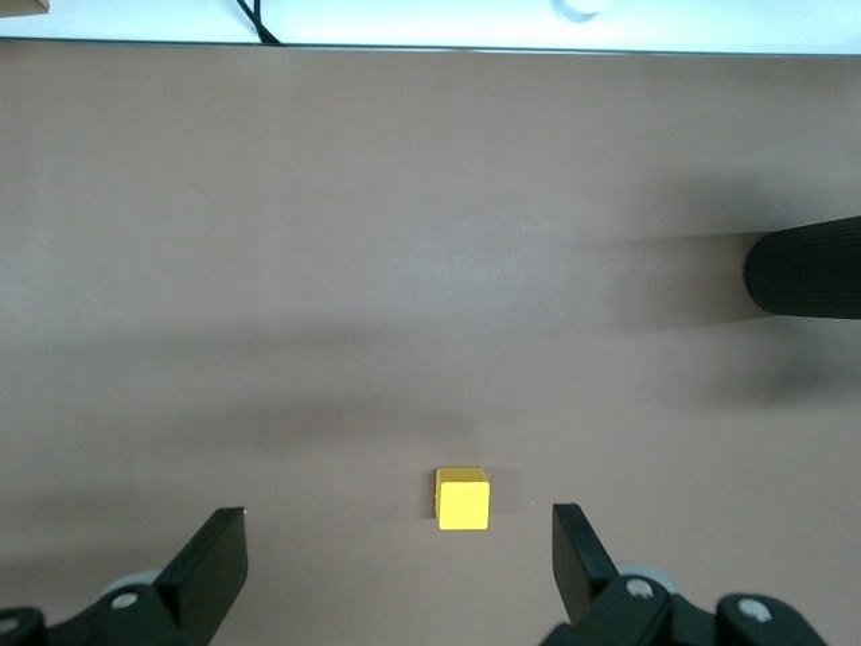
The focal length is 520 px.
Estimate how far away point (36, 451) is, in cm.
53.3
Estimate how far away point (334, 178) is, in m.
0.541
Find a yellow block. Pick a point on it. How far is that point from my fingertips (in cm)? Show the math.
Where the fingertips would meet: at (399, 514), depth ≈ 16.4 cm
Yellow block: at (462, 485), depth ≈ 52.1 cm
Forward = object depth - fingertip depth = 52.1 - 16.4 = 35.7 cm
Right of the fingertips ≈ 3.9 cm
Down from the fingertips ≈ 10.0 cm
Straight-line distance = sqrt(forward^2 + right^2 + down^2) = sqrt(35.7^2 + 3.9^2 + 10.0^2) = 37.3 cm
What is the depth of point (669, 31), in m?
0.558
